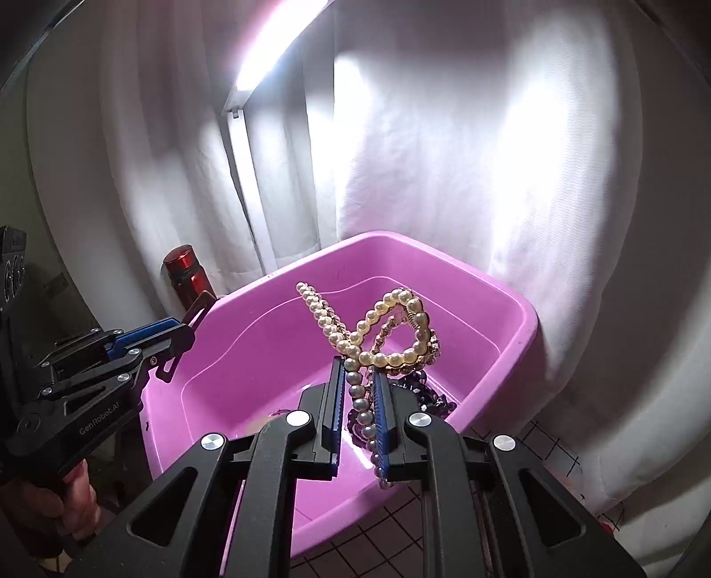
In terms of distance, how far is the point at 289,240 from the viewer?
557mm

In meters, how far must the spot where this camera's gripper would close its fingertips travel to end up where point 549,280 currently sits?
0.182

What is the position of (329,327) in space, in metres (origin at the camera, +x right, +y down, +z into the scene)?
(-0.014, 0.012, 0.134)

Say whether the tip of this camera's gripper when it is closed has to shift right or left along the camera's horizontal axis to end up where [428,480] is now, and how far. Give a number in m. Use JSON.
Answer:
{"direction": "right", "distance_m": 0.016}

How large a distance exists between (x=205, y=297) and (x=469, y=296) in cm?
26.0

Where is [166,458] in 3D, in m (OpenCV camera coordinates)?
(-0.148, 0.122, 0.149)

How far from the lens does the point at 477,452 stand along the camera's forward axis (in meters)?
0.066

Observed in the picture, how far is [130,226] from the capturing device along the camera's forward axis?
353 mm

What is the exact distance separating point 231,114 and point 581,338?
548 millimetres

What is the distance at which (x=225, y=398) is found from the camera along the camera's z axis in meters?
0.319

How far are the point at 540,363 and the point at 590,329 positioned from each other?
0.223 ft

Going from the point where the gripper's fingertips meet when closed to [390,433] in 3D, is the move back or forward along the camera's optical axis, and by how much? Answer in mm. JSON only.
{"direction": "back", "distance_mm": 57}

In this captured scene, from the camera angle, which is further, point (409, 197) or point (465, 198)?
point (409, 197)

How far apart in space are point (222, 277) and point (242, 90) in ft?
1.381

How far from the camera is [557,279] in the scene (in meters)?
0.178

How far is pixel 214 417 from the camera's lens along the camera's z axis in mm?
310

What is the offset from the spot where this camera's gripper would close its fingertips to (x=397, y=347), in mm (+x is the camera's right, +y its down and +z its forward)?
(65, 36, 299)

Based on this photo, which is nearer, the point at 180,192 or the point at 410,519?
the point at 410,519

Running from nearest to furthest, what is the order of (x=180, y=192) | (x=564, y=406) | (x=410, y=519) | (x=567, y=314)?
(x=567, y=314)
(x=410, y=519)
(x=564, y=406)
(x=180, y=192)

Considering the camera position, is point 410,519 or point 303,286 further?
point 410,519

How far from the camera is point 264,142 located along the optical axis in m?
0.411

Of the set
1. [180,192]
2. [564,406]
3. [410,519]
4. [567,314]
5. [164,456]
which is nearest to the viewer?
[164,456]

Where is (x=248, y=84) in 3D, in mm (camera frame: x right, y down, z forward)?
(-142, -288, 253)

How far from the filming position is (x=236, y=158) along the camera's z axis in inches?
15.22

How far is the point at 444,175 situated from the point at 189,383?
1.294 ft

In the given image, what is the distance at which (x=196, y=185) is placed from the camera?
1.398 feet

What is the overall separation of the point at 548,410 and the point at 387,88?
1.487 feet
